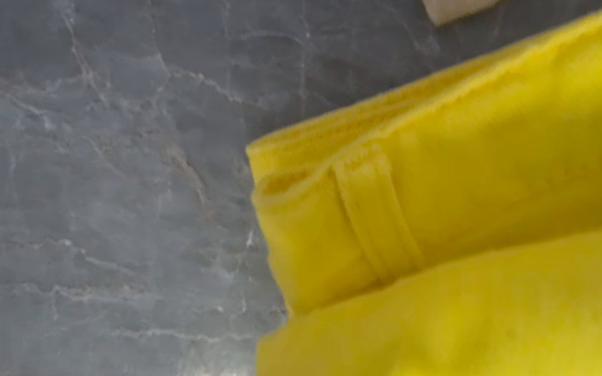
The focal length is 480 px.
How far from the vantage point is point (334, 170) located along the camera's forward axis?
0.13 m

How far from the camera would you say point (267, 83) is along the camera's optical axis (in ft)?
0.49

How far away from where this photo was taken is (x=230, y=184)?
0.15 meters

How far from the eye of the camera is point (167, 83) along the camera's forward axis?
0.493 ft

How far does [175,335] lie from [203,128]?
68 mm

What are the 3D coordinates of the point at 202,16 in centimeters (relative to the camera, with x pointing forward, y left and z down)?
(14.6, 2.9, -4.6)

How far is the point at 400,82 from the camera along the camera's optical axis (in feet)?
0.48

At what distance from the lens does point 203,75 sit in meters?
0.15

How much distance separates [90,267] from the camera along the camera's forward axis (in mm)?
162

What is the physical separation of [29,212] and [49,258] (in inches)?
0.61

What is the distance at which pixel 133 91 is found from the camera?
0.15m

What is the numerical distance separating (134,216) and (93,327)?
0.136ft

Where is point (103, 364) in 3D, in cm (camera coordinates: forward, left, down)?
(16.8, 7.1, 5.9)

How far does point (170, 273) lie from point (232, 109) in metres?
0.06

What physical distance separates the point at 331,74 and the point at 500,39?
4.9 centimetres

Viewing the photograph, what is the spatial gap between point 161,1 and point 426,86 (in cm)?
8.0

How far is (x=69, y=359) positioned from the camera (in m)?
0.17

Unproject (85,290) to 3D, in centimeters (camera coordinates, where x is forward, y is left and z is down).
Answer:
(16.4, 7.4, 3.4)
